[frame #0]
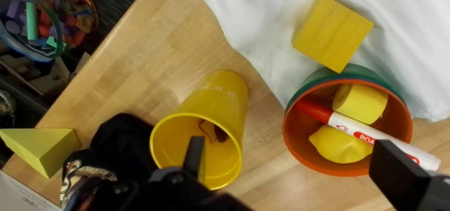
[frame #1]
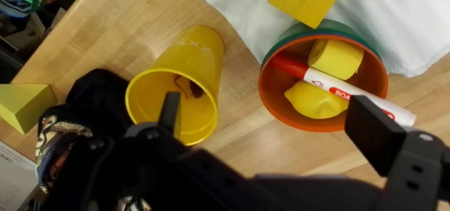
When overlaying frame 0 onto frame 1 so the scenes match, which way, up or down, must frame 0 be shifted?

up

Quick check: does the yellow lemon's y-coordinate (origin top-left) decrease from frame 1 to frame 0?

no

